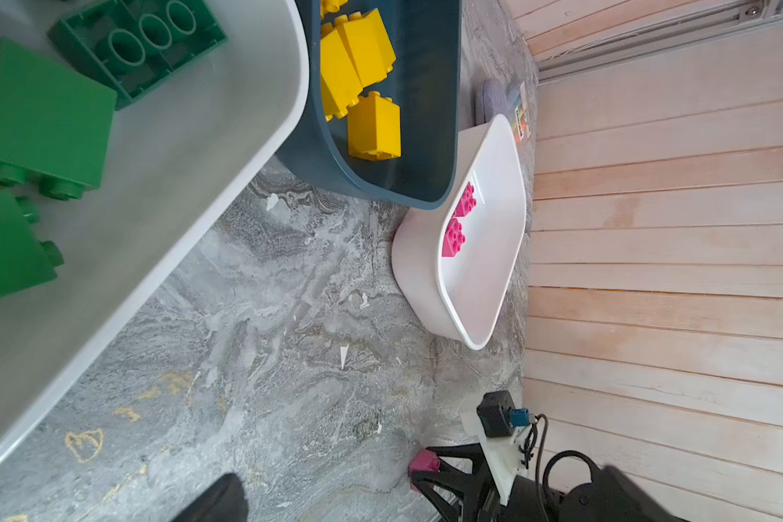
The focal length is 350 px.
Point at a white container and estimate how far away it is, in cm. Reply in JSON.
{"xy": [489, 169], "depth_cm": 48.4}
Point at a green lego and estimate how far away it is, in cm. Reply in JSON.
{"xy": [144, 30], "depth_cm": 16.3}
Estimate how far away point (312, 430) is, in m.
0.283
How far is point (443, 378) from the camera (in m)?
0.459
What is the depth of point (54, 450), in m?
0.159
